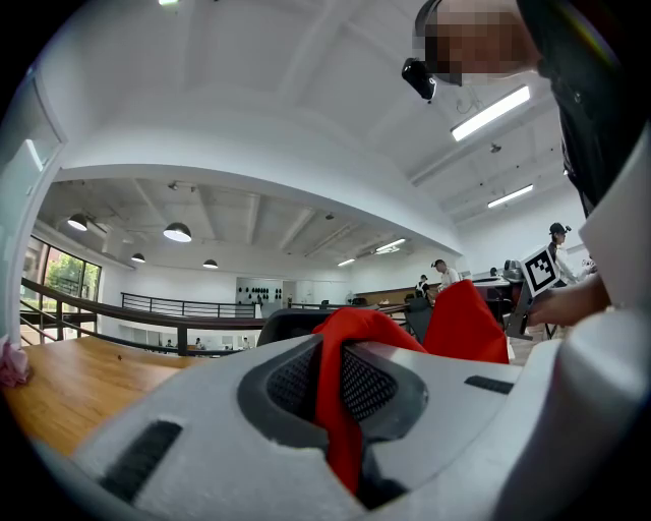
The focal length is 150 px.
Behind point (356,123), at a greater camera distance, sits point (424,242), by 1.00 m.
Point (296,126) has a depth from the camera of 1.79 m.
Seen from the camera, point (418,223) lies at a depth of 2.69 m.
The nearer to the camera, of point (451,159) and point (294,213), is point (451,159).
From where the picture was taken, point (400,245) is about 5.88 m away.
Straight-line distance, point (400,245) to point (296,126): 5.52 m.
